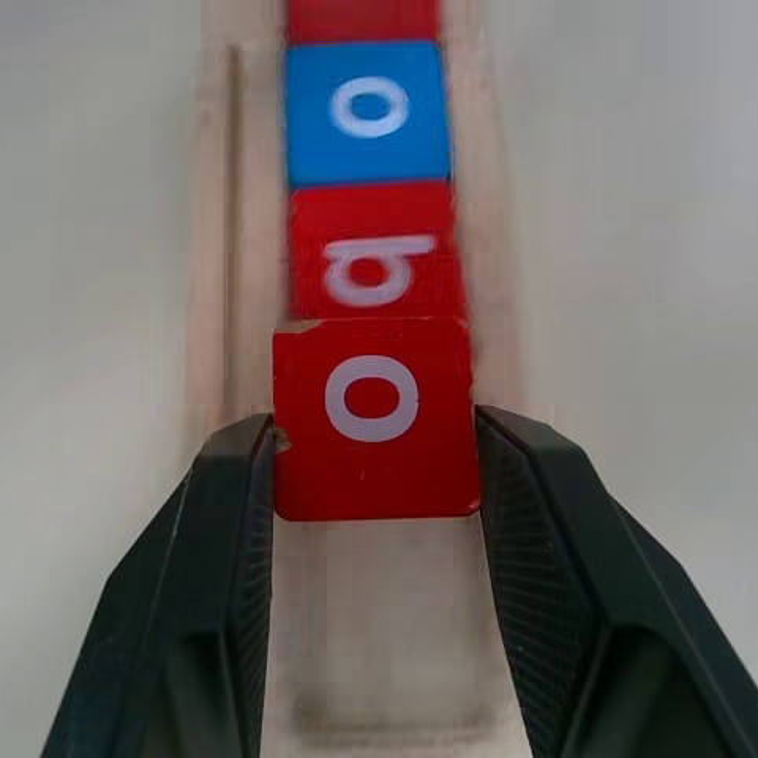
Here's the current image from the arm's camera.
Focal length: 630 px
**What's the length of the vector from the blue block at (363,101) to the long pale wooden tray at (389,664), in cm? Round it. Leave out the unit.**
10

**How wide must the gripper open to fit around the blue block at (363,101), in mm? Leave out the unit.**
28

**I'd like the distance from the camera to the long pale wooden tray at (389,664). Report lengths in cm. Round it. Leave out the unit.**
10

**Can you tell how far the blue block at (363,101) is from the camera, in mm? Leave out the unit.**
111

